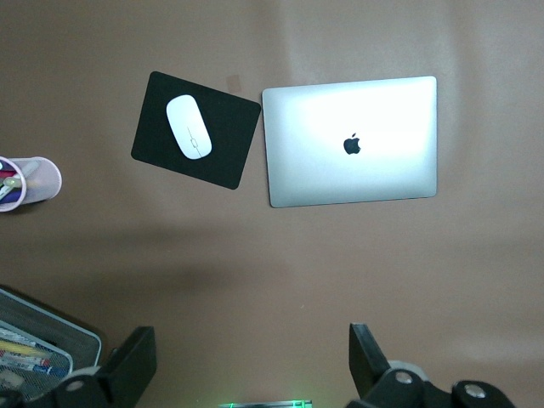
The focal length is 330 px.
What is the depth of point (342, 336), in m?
0.653
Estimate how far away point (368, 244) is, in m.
0.621
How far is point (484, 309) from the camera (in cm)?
63.5
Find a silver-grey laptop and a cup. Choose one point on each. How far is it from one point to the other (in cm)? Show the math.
Silver-grey laptop: at (350, 142), depth ≈ 58.6 cm
Cup: at (40, 178), depth ≈ 58.1 cm
Gap across the image ≈ 55.6 cm
Depth gap = 58.6 − 58.1 = 0.5 cm
Distance = √(gap across the image² + depth gap²) = √(55.6² + 0.5²) = 55.6 cm
